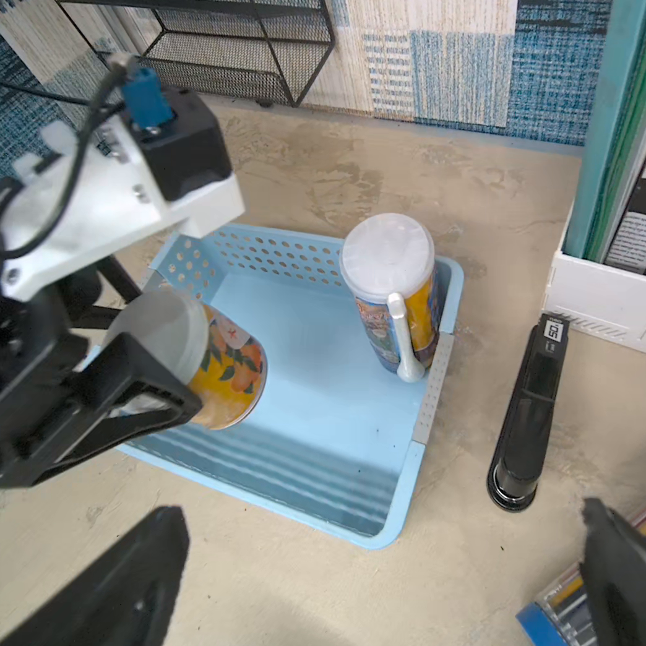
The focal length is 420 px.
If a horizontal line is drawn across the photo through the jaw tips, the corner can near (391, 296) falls above it.
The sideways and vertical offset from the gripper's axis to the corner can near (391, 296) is 0.4 centimetres right and 3.3 centimetres down.
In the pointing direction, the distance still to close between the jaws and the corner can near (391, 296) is 17.9 centimetres.
